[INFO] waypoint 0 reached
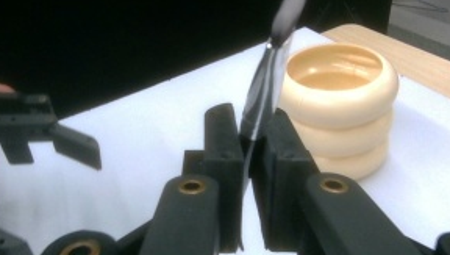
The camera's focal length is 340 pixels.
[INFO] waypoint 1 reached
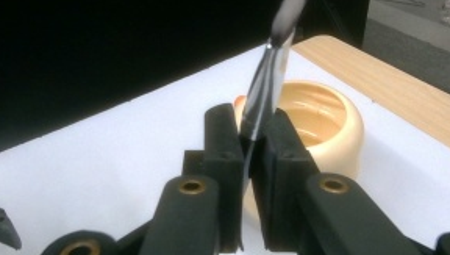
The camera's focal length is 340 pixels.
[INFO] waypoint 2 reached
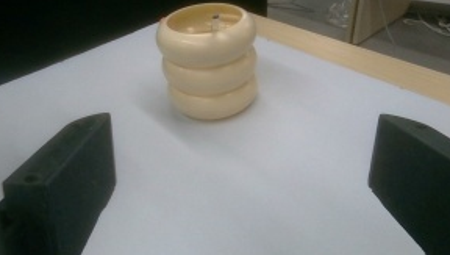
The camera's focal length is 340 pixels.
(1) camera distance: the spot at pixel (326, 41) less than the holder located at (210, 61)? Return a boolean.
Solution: false
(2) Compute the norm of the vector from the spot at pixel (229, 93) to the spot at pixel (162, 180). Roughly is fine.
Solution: 4 in
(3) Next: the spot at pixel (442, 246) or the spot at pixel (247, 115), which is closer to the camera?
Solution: the spot at pixel (442, 246)
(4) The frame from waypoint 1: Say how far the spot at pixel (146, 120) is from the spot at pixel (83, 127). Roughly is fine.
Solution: 3 in
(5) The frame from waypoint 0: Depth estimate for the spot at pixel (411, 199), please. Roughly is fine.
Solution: 12 in
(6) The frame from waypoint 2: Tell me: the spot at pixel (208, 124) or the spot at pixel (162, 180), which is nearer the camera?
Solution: the spot at pixel (162, 180)
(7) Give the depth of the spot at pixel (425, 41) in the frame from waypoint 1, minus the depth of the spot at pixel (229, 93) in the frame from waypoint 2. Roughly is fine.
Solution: 52 in
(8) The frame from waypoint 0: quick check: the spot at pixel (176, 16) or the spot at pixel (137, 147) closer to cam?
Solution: the spot at pixel (137, 147)
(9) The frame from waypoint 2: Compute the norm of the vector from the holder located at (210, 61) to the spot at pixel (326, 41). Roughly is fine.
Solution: 11 in
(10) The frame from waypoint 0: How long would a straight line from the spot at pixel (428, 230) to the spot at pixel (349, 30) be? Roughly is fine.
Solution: 16 in
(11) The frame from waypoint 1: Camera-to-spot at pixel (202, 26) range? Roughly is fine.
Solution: 41 in
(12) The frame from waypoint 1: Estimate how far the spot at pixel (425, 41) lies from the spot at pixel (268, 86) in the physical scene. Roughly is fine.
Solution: 76 in
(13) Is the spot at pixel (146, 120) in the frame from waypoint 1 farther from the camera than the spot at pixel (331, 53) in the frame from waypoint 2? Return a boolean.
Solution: false
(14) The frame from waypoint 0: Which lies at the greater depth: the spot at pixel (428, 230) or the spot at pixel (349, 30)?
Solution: the spot at pixel (349, 30)
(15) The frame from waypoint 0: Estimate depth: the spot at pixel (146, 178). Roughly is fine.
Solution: 14 in
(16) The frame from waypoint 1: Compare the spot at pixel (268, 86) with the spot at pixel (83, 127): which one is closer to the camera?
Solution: the spot at pixel (268, 86)
